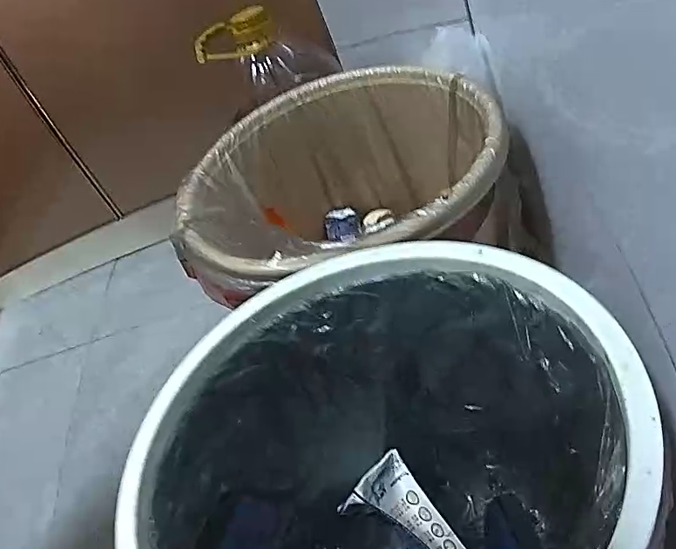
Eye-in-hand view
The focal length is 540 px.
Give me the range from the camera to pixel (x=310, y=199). Approximately 57.4 centimeters.
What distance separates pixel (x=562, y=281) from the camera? Approximately 23.3 centimeters.
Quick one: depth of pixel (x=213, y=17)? Approximately 64.7 centimeters.
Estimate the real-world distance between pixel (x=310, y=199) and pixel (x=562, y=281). Approximately 37.5 centimeters.
